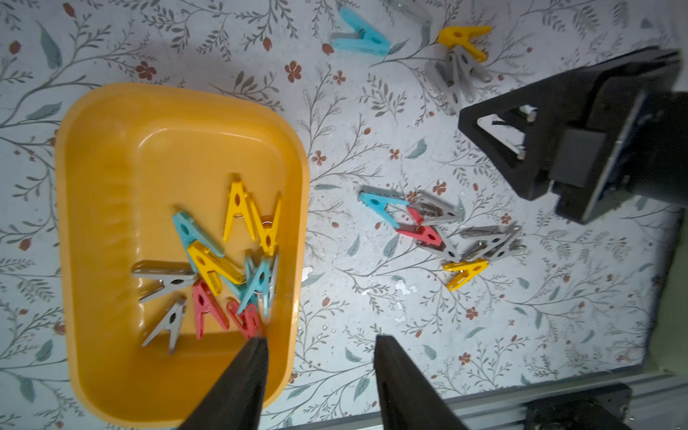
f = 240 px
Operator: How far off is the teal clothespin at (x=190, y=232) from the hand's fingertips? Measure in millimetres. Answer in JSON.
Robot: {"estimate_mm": 181}
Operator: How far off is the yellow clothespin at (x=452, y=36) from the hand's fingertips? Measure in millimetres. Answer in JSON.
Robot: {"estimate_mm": 299}
